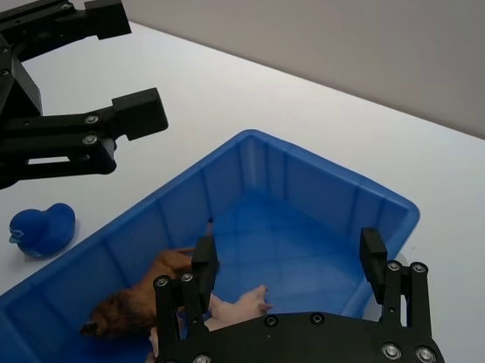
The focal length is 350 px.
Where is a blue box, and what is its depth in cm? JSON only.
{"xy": [290, 212], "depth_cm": 34.5}
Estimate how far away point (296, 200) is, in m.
0.34
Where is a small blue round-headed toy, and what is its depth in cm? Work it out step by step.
Location: (39, 232)
Edges: (38, 210), (47, 255)
Size in the image = √((47 - 38)² + (255 - 210)²) = 46 px
Actual size ≈ 4.3 cm
Distance = focal length × actual size / size in the image = 350 × 4.3 / 46 = 32.7 cm
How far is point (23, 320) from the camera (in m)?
0.21
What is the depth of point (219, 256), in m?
0.31
